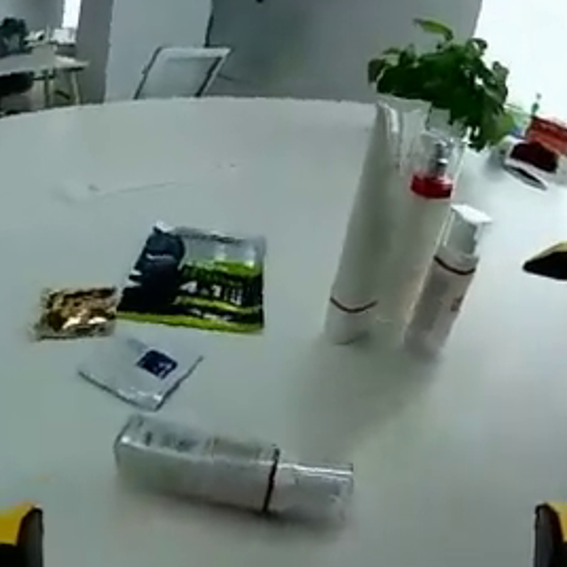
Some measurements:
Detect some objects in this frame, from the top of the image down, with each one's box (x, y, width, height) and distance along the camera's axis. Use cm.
green potted plant: [368, 19, 146, 131]; 89.3 cm
tall white tube: [324, 102, 101, 241]; 32.3 cm
clear plastic bottle: [377, 131, 78, 212]; 32.0 cm
clear plastic bottle: [404, 205, 87, 150]; 32.5 cm
black green snack bag: [118, 224, 149, 108]; 38.7 cm
brown snack packet: [34, 288, 87, 51]; 32.4 cm
small white packet: [78, 334, 123, 76]; 28.6 cm
clear plastic bottle: [114, 415, 239, 108]; 20.9 cm

